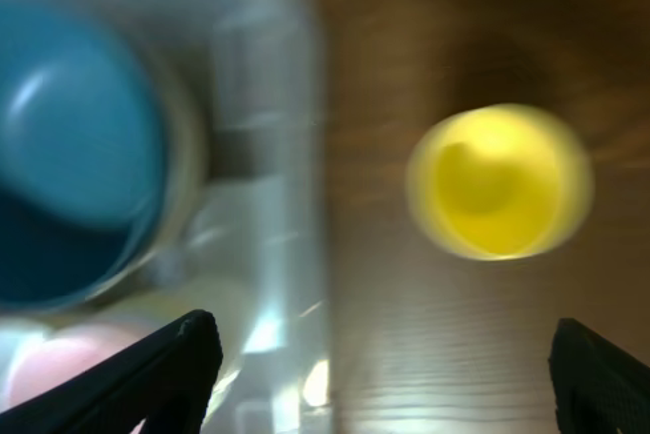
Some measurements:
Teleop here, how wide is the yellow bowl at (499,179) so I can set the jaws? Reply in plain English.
76 mm wide.
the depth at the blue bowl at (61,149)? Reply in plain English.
Roughly 286 mm from the viewpoint.
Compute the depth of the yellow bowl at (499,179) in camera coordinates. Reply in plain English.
Roughly 225 mm.
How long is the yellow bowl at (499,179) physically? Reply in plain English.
Maybe 122 mm.
